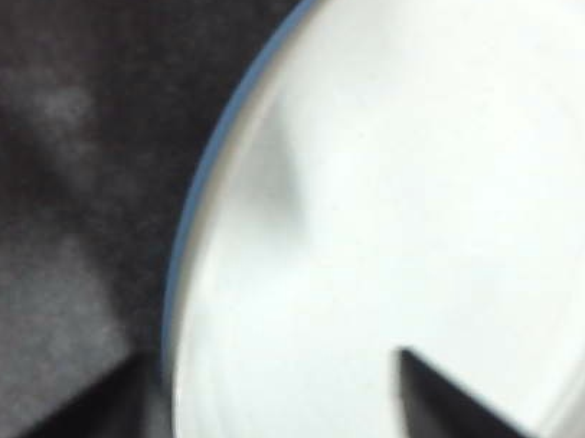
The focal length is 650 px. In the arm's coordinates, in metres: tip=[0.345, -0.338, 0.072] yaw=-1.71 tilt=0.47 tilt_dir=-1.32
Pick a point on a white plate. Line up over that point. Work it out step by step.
White plate: at (463, 166)
Spot straight below the gripper: (219, 315)
Gap right in the image ≈ 0.073 m
Gap up in the image ≈ 0.030 m
Image right, in the arm's axes = (cos(yaw), sin(yaw)) = (cos(-1.71), sin(-1.71)) = (-0.139, -0.990)
Image up, in the arm's axes = (-sin(yaw), cos(yaw)) = (0.990, -0.139)
Move = gap right · image right + gap up · image up = 0.073 · (-0.139, -0.990) + 0.030 · (0.990, -0.139) = (0.020, -0.076) m
Goal = tip + move = (0.345, -0.338) + (0.020, -0.076) = (0.365, -0.414) m
Length of the move = √(0.020² + (-0.076)²) = 0.079 m
Lined up already (within 0.02 m)? 0.079 ≥ 0.02, so no
